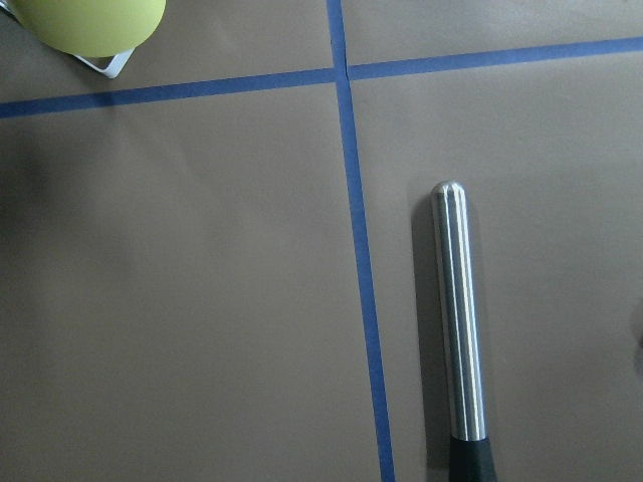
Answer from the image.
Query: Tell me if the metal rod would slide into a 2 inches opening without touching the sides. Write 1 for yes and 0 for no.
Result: 1
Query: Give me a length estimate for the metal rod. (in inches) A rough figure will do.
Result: 7
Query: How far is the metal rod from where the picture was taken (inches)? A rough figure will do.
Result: 12
